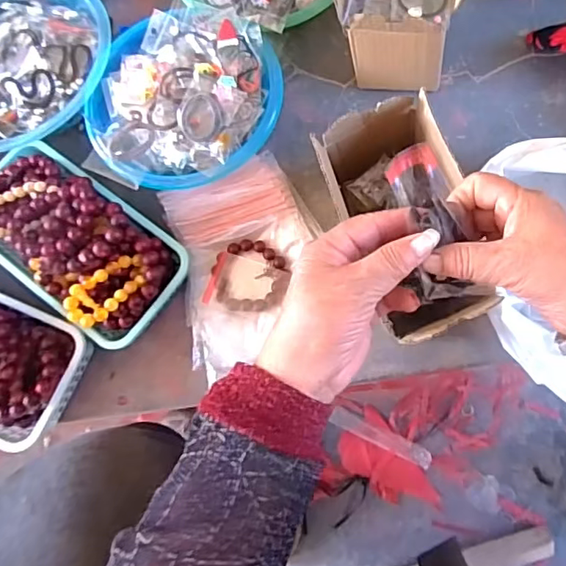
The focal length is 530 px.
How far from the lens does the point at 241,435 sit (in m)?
0.300

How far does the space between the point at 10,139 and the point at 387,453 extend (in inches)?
24.47

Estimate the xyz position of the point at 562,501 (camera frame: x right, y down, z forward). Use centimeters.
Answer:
(37.8, 28.8, 71.4)

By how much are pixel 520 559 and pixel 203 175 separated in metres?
0.611

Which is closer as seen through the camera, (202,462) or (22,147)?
(202,462)

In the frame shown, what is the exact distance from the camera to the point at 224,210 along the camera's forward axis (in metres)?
0.607

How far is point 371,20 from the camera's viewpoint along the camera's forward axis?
0.479 metres

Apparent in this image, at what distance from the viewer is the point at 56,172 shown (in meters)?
0.644

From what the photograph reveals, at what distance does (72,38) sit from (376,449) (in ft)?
2.191

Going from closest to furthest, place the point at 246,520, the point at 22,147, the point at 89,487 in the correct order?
the point at 246,520 → the point at 89,487 → the point at 22,147

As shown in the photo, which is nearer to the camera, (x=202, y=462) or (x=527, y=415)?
(x=202, y=462)

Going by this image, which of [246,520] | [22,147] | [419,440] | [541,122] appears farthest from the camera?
[419,440]

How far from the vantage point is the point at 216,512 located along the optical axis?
0.301 metres

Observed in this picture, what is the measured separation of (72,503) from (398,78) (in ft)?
1.688

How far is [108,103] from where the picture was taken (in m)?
0.634

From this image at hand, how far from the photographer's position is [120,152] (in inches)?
23.88

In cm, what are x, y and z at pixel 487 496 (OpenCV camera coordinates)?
(28.0, 28.0, 73.3)

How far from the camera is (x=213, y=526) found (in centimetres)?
29.9

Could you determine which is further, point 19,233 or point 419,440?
point 419,440

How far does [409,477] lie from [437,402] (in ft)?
0.338

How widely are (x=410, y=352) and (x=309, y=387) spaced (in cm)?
31.9

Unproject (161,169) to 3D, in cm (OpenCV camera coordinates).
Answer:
(-13.4, -13.6, 63.1)

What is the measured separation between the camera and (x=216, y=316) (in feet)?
2.093
